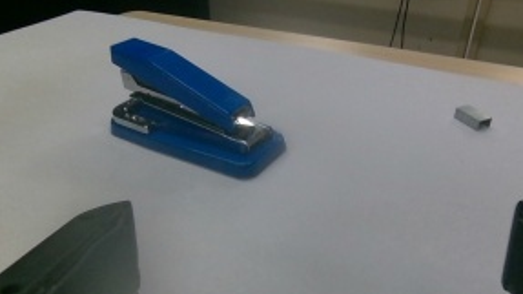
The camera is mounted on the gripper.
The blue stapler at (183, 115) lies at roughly 27.0 centimetres from the camera.
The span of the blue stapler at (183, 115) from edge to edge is 5.8 centimetres.
